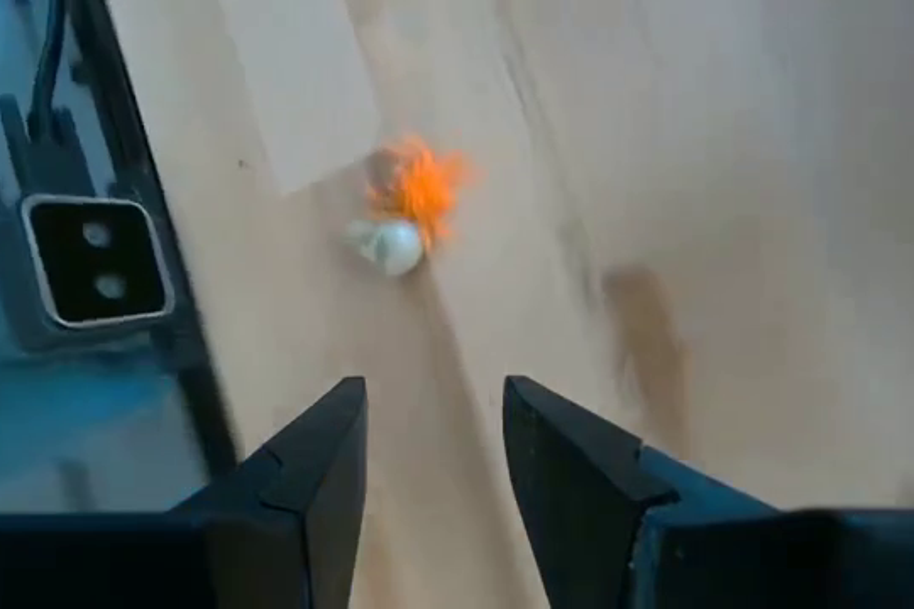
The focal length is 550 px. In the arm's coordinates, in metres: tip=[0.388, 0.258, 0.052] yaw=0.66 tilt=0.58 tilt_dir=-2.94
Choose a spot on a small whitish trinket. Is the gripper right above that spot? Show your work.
Small whitish trinket: pixel (386, 239)
Going straight down, the gripper lands at: (525, 354)
Offset right in the image ~ -0.038 m
Offset up in the image ~ 0.032 m
Image right, in the arm's axes = (cos(yaw), sin(yaw)) = (cos(0.66), sin(0.66)) = (0.790, 0.613)
Image up, in the arm's axes = (-sin(yaw), cos(yaw)) = (-0.613, 0.790)
Move = offset right * image right + offset up * image up = -0.038 * (0.790, 0.613) + 0.032 * (-0.613, 0.790) = (-0.050, 0.002) m
New position = tip + move = (0.388, 0.258) + (-0.050, 0.002) = (0.338, 0.260) m
Length of the move = sqrt((-0.050)**2 + 0.002**2) = 0.050 m
Lined up (within 0.02 m)? 0.050 >= 0.02, so no
